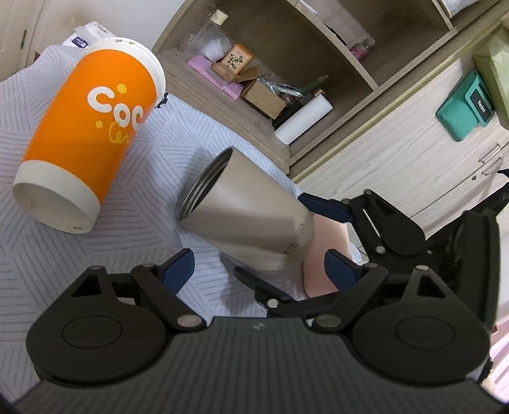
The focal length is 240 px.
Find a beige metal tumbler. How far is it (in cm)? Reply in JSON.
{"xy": [244, 217], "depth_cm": 16.1}
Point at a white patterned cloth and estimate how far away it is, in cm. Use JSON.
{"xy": [63, 254], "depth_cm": 11.3}
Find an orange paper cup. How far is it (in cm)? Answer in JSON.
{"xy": [89, 133], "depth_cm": 10.5}
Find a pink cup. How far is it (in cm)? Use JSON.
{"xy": [316, 273], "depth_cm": 25.2}
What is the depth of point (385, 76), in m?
0.488
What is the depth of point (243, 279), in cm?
16.8
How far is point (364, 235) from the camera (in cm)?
18.2
